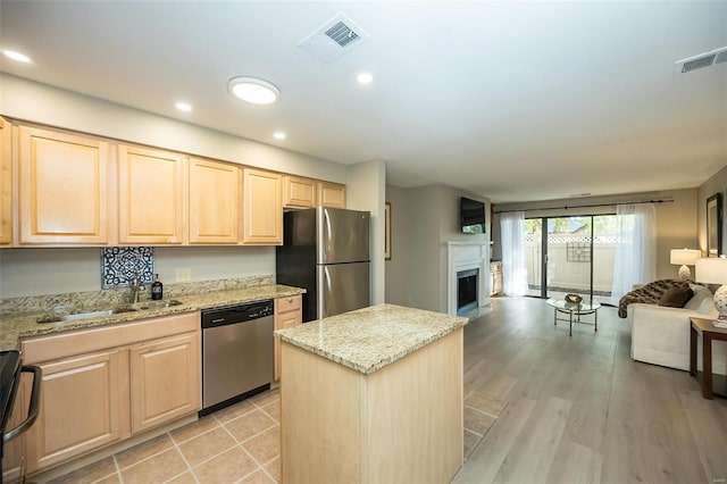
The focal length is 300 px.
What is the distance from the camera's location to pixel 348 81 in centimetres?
188

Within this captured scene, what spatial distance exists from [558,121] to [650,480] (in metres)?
2.53

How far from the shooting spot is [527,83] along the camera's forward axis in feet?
6.24

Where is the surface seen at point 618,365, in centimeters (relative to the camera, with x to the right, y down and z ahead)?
(292, 141, 340)

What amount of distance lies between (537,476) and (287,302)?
7.45ft

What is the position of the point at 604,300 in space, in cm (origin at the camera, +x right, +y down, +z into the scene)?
(535, 130, 657)

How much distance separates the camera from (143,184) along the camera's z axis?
232 centimetres

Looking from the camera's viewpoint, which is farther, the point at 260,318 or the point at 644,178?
the point at 644,178

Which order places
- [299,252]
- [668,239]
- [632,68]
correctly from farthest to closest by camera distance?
1. [668,239]
2. [299,252]
3. [632,68]

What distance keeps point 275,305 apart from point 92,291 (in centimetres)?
138

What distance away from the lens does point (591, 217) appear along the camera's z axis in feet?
22.4

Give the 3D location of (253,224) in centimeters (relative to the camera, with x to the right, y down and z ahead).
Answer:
(-111, -18, 300)

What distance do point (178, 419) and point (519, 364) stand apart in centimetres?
344

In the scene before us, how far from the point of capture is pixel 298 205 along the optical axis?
3381 millimetres

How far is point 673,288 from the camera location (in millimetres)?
3918

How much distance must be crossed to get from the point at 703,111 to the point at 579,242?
534 cm

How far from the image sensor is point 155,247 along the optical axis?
2.59 m

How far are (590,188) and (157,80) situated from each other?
659 cm

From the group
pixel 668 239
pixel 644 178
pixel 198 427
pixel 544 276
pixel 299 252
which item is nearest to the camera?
pixel 198 427

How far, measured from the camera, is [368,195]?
3.69m

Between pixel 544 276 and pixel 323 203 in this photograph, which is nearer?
pixel 323 203

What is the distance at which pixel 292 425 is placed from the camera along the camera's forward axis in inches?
59.0

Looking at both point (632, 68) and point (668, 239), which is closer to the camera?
point (632, 68)
